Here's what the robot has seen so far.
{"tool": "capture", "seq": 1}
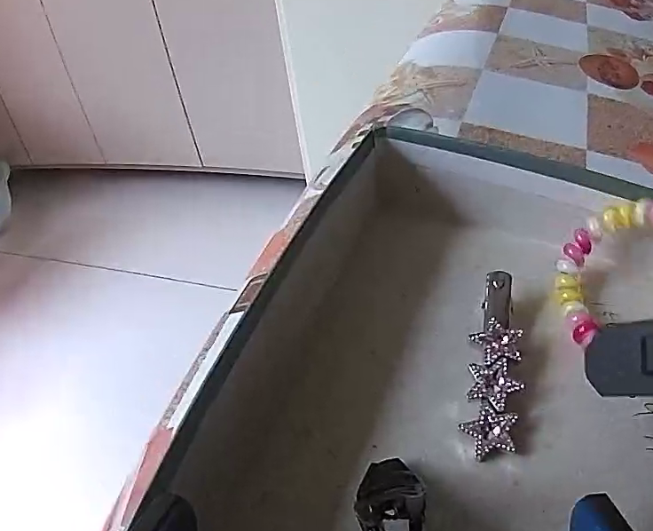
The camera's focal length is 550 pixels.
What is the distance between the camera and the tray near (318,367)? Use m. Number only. 0.171
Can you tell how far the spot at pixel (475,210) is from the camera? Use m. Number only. 0.208
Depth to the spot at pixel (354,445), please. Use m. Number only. 0.151
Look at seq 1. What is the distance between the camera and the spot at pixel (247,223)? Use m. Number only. 1.122
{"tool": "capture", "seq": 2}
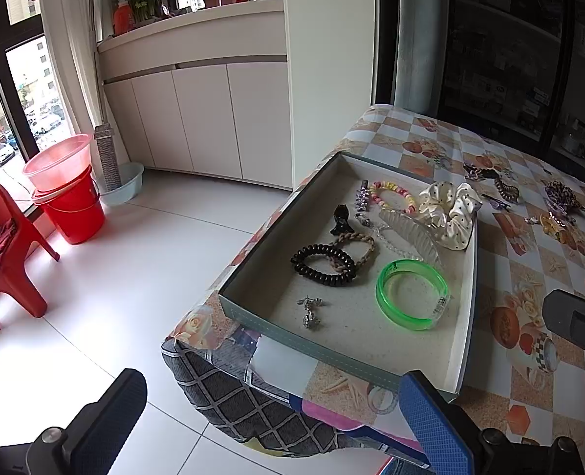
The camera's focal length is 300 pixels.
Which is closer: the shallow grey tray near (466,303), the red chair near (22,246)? shallow grey tray
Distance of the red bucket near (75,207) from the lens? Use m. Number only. 1.141
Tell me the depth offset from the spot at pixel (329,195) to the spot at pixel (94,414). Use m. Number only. -0.340
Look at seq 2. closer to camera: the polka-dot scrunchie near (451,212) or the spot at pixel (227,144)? polka-dot scrunchie near (451,212)
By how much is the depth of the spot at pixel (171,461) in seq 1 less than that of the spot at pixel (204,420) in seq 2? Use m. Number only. 0.561
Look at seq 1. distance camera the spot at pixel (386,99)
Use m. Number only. 0.306
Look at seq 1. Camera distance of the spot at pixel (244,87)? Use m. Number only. 0.973
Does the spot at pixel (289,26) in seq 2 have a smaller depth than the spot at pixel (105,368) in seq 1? Yes
